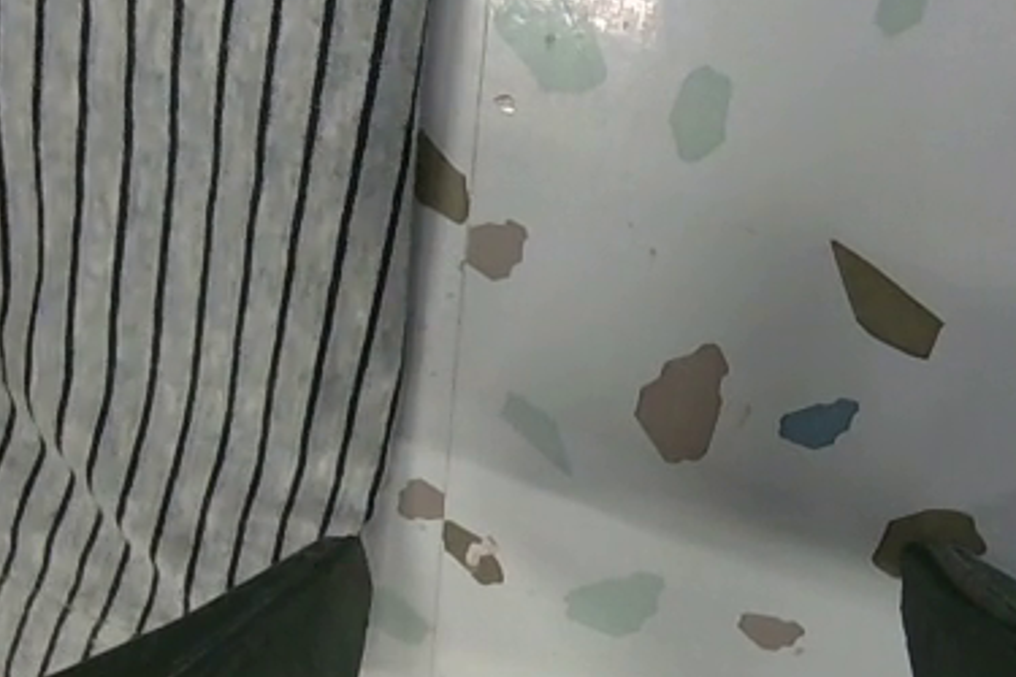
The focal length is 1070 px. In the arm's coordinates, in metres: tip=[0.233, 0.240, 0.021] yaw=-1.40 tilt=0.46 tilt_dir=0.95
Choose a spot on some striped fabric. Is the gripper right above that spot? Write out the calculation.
Striped fabric: at (90, 12)
Spot straight below the gripper: (660, 501)
Gap right in the picture: about -0.077 m
Gap up in the picture: about 0.067 m
Picture right, in the arm's axes = (cos(yaw), sin(yaw)) = (cos(-1.40), sin(-1.40)) = (0.170, -0.985)
Picture up, in the arm's axes = (-sin(yaw), cos(yaw)) = (0.985, 0.170)
Move = gap right * picture right + gap up * picture up = -0.077 * (0.170, -0.985) + 0.067 * (0.985, 0.170) = (0.053, 0.087) m
Target = tip + move = (0.233, 0.240) + (0.053, 0.087) = (0.286, 0.327) m
Distance to move = sqrt(0.053^2 + 0.087^2) = 0.102 m
Lined up (within 0.02 m)? 0.102 >= 0.02, so no
